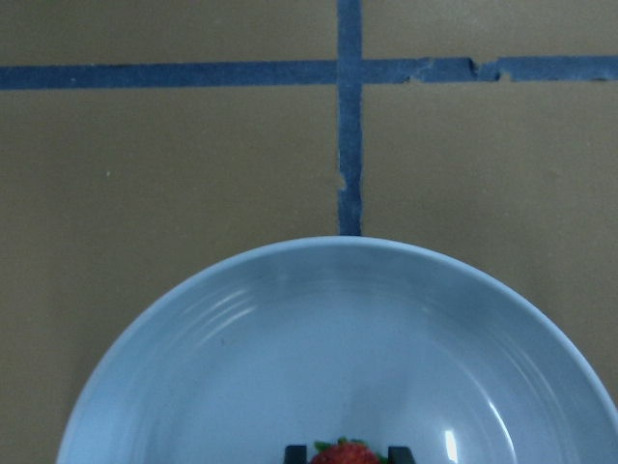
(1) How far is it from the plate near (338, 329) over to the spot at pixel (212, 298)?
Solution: ~1.9 inches
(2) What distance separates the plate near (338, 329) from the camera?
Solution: It's about 6.6 inches away.
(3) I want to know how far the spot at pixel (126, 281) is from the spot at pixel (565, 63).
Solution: Best guess: 7.6 inches.
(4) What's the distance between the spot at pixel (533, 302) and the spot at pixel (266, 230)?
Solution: Roughly 4.2 inches in a straight line.
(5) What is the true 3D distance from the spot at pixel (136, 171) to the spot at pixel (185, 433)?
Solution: About 4.1 inches, straight-line.
